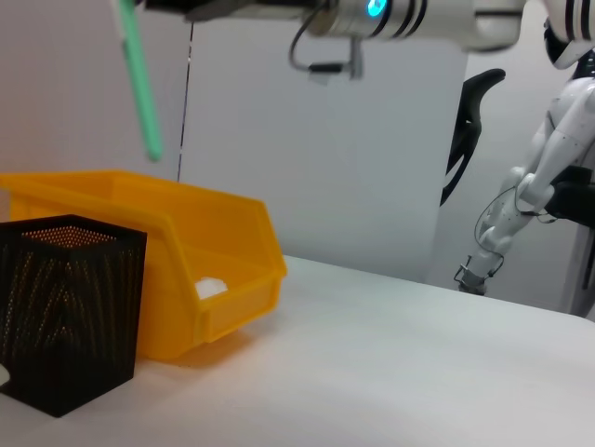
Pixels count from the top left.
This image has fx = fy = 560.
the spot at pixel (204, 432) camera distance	0.360 meters
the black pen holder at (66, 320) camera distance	0.345 meters
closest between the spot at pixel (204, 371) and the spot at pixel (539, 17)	the spot at pixel (204, 371)
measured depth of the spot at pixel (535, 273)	2.361 meters
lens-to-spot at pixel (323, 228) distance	0.848 meters
